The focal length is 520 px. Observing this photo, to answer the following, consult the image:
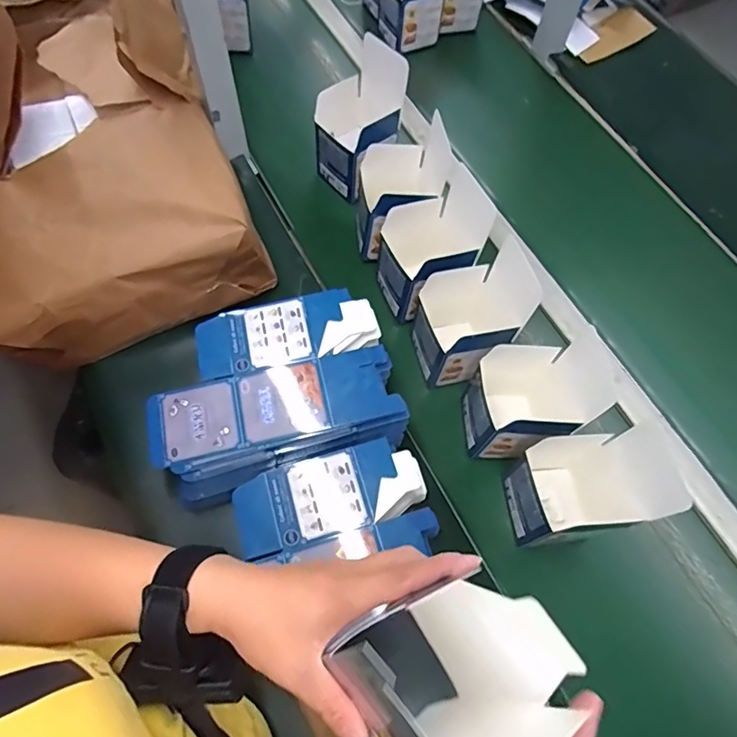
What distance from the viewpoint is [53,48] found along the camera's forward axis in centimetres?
67.8

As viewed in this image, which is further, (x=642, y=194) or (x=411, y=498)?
(x=642, y=194)

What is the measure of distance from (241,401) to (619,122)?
0.784m

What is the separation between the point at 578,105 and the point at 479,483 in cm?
62.4

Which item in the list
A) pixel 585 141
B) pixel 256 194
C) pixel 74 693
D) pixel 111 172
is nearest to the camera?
pixel 74 693

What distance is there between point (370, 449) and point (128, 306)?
0.318m

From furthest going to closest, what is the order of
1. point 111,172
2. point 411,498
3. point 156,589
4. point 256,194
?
point 256,194, point 111,172, point 411,498, point 156,589

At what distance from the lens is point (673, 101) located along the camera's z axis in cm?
88.7

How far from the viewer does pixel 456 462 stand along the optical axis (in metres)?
0.626

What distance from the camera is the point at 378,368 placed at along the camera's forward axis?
22.45 inches

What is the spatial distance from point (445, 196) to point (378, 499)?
1.145 ft

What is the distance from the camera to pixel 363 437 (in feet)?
1.830

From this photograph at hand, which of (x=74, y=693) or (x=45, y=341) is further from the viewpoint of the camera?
(x=45, y=341)

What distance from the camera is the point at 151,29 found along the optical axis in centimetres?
61.6

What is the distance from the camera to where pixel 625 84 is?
0.887m

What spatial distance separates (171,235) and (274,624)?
43.9 cm

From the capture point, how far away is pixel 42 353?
601 mm

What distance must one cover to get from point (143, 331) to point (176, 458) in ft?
0.608

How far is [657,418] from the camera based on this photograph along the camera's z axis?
632 millimetres

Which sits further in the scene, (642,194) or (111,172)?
(642,194)

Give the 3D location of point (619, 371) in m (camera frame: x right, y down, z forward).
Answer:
(0.316, 0.004, 0.659)

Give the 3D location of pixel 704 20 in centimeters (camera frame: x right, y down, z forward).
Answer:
(123.6, -128.1, 192.3)

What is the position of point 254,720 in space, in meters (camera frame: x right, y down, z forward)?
(-0.085, 0.263, 0.390)
